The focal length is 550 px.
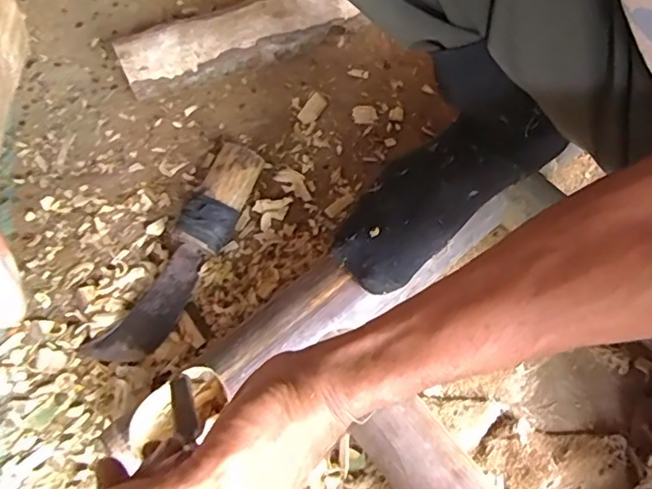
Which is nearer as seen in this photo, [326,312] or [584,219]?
[584,219]

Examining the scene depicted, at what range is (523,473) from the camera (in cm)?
43.8

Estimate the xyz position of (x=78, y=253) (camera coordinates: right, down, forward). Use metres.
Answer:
(-0.239, 0.008, 0.563)

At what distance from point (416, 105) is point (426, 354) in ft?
1.348

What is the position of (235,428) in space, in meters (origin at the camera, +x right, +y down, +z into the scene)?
(-0.040, 0.083, 0.257)

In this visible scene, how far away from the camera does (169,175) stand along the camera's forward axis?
59.9 cm

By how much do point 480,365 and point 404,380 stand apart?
0.038m

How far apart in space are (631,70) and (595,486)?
0.331 metres

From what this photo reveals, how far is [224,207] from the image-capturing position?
1.768ft

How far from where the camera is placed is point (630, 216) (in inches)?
9.47

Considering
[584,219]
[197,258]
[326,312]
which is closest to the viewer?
[584,219]

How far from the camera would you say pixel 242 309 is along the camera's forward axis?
523mm

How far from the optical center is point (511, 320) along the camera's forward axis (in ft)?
0.833

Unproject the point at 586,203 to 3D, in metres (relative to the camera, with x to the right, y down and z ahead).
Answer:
(0.128, -0.020, 0.258)

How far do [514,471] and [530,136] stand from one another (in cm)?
27.0

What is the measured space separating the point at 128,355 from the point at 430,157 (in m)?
0.317

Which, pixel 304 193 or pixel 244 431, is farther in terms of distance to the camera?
pixel 304 193

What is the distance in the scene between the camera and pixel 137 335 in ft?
1.697

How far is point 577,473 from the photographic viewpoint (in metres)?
0.434

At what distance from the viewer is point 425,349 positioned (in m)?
0.268

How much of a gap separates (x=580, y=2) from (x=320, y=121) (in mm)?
375

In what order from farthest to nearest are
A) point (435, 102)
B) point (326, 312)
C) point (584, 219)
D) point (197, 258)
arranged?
point (435, 102), point (197, 258), point (326, 312), point (584, 219)

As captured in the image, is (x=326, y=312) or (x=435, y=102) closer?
(x=326, y=312)
